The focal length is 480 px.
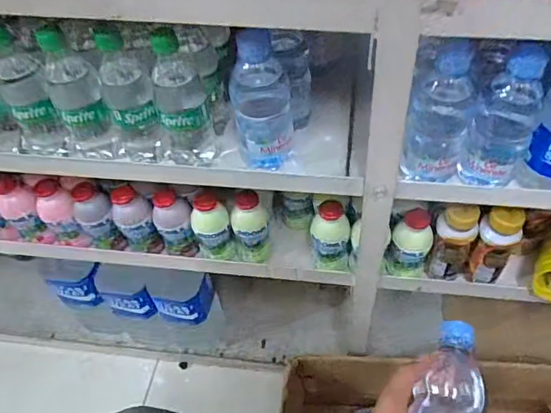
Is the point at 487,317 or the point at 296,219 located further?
the point at 487,317

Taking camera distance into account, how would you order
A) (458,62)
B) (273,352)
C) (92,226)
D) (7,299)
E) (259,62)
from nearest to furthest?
(458,62) < (259,62) < (92,226) < (273,352) < (7,299)

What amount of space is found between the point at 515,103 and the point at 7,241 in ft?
2.326

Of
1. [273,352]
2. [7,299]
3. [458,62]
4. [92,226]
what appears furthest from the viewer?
[7,299]

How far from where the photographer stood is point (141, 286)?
0.844 m

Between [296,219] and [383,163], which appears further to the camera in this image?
[296,219]

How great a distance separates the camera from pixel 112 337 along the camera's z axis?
41.63 inches

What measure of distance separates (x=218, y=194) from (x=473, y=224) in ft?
1.055

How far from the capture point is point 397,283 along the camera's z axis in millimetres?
671

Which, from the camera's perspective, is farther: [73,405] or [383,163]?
[73,405]

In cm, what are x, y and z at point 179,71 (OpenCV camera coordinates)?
(-9.4, -13.4, 48.5)

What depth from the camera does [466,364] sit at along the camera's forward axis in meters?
0.436

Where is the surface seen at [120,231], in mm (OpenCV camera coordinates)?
(-214, 34, 683)

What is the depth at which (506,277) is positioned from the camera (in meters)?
0.671

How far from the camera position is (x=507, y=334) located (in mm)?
1025

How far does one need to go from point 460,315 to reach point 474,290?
0.434m

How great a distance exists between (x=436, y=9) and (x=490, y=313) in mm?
861

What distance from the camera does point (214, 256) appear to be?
70.5 cm

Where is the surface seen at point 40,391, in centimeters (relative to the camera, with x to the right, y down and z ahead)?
(-51.7, 40.8, 110.4)

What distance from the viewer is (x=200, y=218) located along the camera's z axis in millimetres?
646

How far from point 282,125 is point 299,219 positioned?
0.209 meters

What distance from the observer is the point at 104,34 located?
1.535ft

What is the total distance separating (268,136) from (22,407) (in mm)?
941
